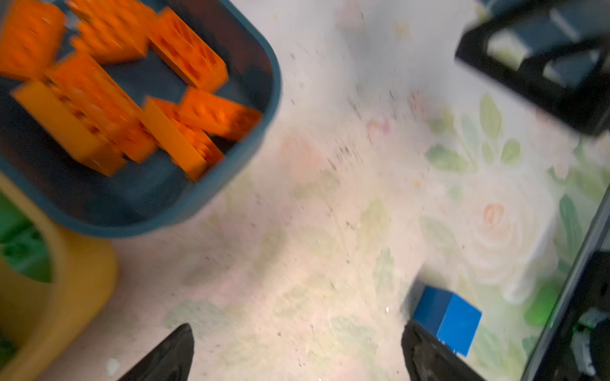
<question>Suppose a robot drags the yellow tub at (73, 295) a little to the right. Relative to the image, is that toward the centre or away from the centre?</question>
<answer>toward the centre</answer>
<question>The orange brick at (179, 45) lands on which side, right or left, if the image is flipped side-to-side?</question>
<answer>right</answer>
